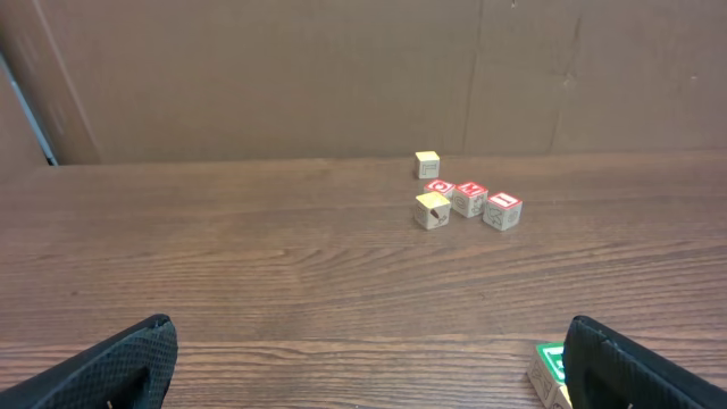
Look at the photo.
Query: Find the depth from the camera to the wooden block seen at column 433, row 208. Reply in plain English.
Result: Roughly 0.415 m from the viewpoint.
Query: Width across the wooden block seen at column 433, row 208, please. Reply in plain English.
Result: 0.039 m or so.
